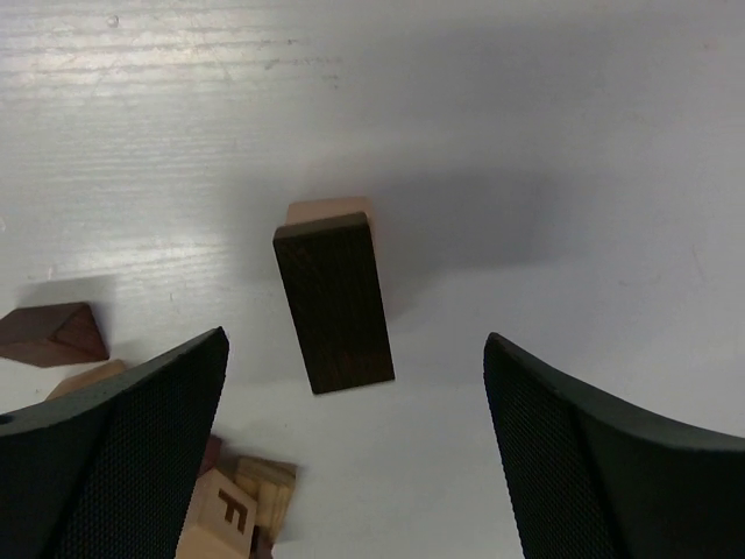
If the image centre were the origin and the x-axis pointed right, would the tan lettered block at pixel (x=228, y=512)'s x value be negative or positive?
negative
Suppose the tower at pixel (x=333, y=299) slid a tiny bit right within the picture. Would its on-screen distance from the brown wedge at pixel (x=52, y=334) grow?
yes
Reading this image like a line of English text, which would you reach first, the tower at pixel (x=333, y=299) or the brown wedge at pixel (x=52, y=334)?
the brown wedge
